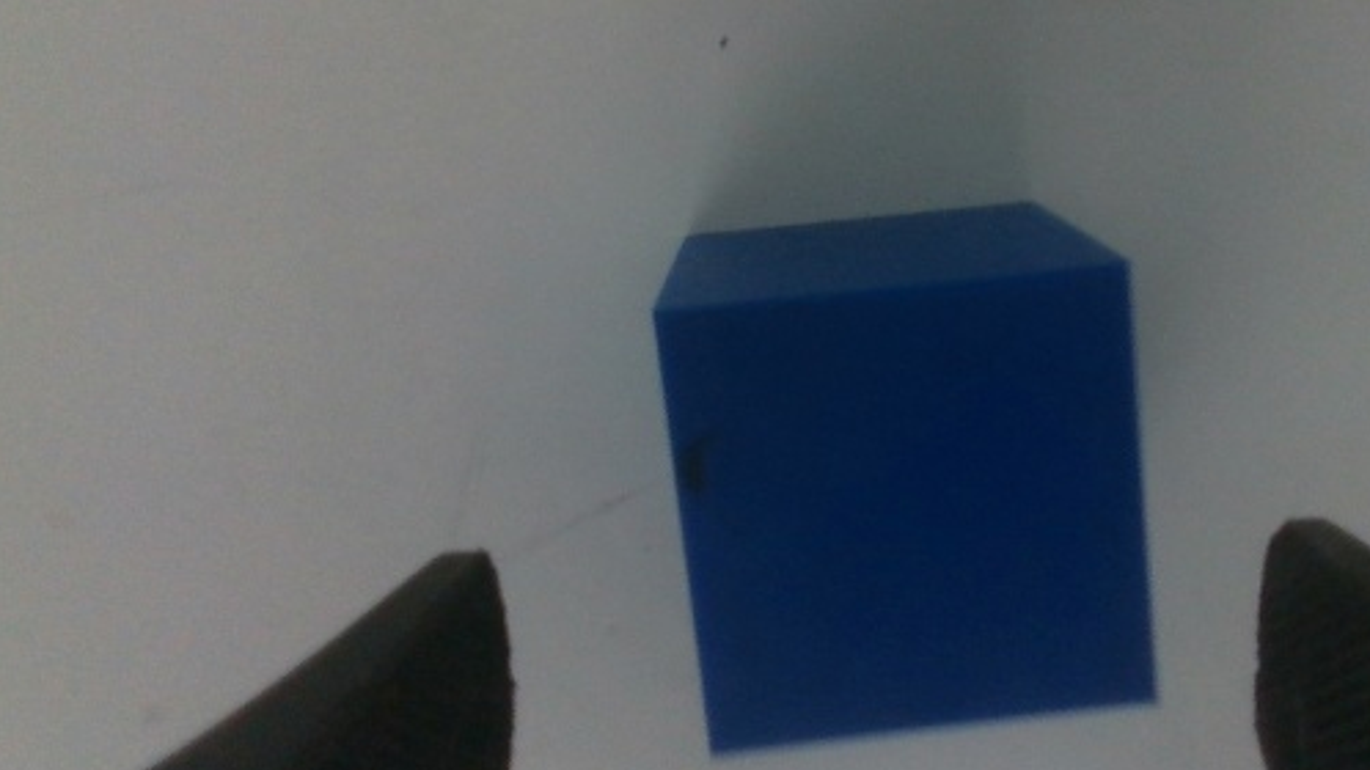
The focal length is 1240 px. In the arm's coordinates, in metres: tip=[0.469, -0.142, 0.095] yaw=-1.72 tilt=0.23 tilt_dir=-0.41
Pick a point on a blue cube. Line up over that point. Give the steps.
Blue cube: pixel (909, 468)
Where the gripper would land: (894, 566)
Offset right in the image ≈ 0.002 m
Offset up in the image ≈ 0.010 m
Image right, in the arm's axes = (cos(yaw), sin(yaw)) = (cos(-1.72), sin(-1.72)) = (-0.149, -0.989)
Image up, in the arm's axes = (-sin(yaw), cos(yaw)) = (0.989, -0.149)
Move = offset right × image right + offset up × image up = 0.002 × (-0.149, -0.989) + 0.010 × (0.989, -0.149) = (0.010, -0.003) m
Target = tip + move = (0.469, -0.142) + (0.010, -0.003) = (0.479, -0.145) m
Distance to move = √(0.010² + (-0.003)²) = 0.010 m
Already lined up (within 0.02 m)? 0.010 < 0.02, so yes
